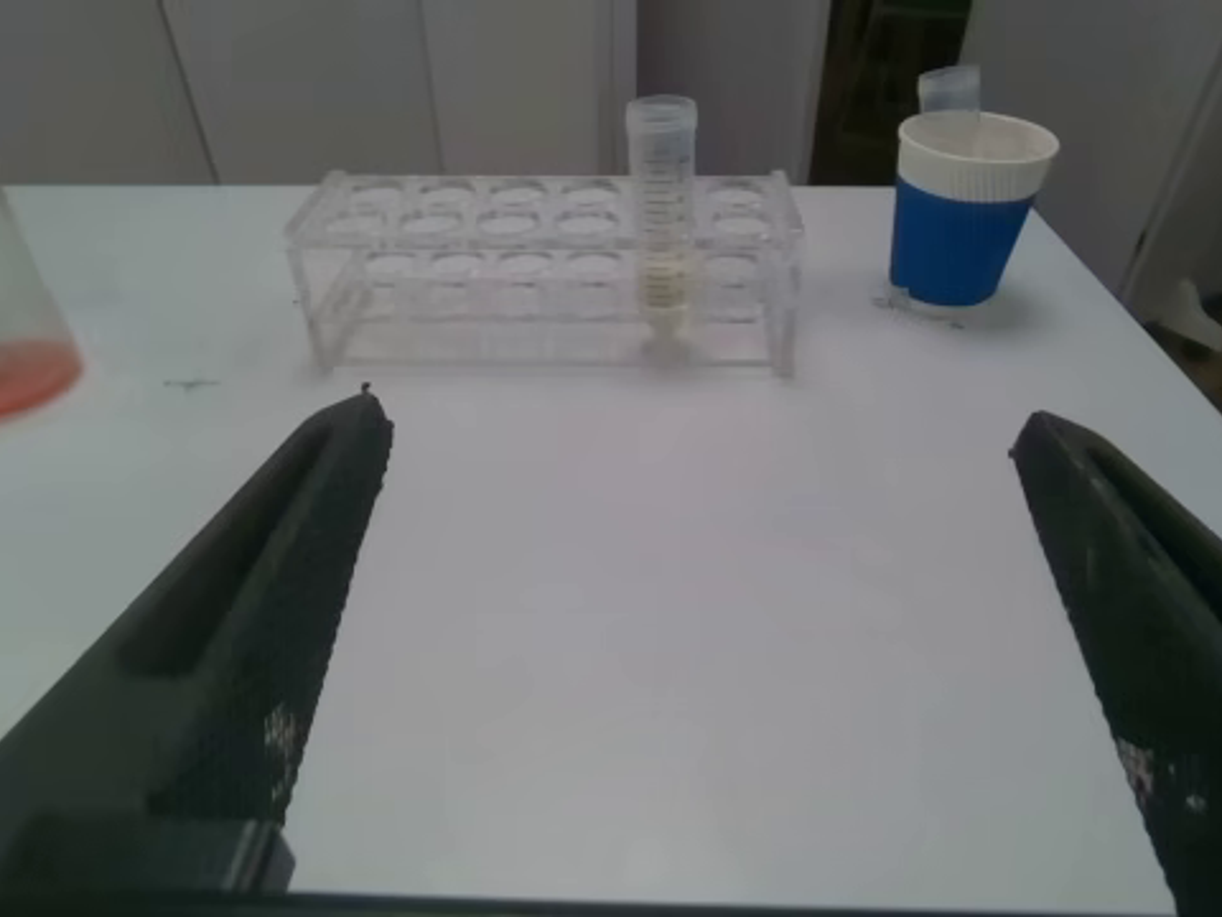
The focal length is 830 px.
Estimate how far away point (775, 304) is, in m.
0.404
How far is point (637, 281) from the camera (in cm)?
39.2
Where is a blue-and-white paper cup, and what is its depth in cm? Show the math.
Pixel: (958, 143)
Edges: (967, 303), (980, 113)
Size in the image = √((980 − 967)² + (303 − 113)²) = 190 px
True size ≈ 10.0 cm
Distance from the camera = focal length × true size ÷ size in the image = 830 × 10.0 ÷ 190 = 43.7 cm
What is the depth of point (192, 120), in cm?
135.7
